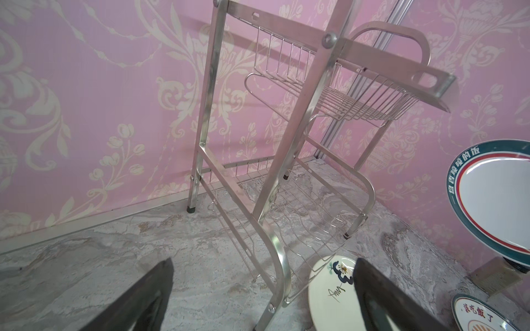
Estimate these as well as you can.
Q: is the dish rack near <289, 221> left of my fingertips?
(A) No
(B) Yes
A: A
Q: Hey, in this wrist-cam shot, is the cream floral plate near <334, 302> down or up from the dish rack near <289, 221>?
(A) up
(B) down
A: B
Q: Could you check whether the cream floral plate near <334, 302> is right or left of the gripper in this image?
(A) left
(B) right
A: B
